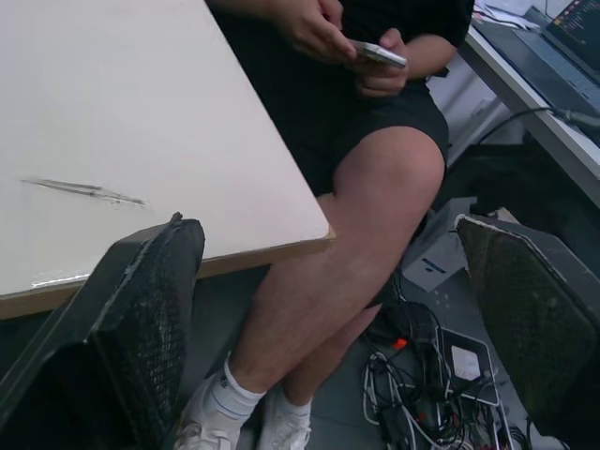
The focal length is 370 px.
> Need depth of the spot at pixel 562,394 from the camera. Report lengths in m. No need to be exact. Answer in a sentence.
The spot at pixel 562,394 is at a depth of 0.06 metres.
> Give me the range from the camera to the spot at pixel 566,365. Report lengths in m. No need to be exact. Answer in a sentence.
The estimated depth of the spot at pixel 566,365 from the camera is 0.06 metres.
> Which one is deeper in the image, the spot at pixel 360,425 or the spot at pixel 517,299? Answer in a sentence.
Looking at the spot at pixel 517,299 and the spot at pixel 360,425, the one further back is the spot at pixel 360,425.
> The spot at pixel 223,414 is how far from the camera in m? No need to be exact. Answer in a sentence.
In this image, the depth of the spot at pixel 223,414 is roughly 0.59 metres.
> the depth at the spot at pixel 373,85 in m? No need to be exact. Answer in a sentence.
The spot at pixel 373,85 appears at a camera distance of 0.51 metres.
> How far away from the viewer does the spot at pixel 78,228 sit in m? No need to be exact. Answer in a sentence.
Looking through the camera, the spot at pixel 78,228 is about 0.16 metres away.
